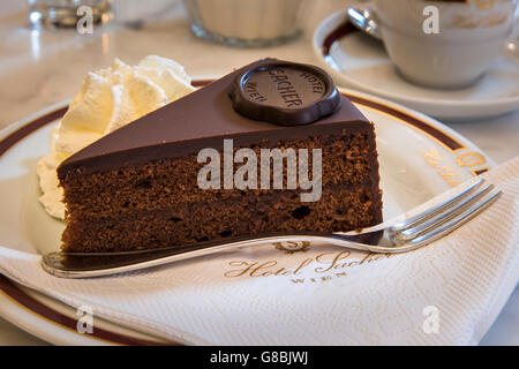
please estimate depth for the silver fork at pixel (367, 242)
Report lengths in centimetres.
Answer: Roughly 32.3 centimeters.
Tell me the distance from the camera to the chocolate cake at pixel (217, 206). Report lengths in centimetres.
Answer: Maybe 34.0 centimeters.
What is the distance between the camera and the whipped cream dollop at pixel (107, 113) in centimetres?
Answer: It's roughly 35.4 centimeters from the lens.
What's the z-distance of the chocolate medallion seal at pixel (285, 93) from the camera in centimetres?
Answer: That's 33.5 centimeters.
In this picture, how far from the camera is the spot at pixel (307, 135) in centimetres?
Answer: Close to 32.9 centimeters.
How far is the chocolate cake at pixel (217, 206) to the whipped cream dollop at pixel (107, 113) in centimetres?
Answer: ~6.0 centimeters
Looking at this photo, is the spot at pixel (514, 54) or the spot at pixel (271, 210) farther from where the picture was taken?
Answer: The spot at pixel (514, 54) is further away.
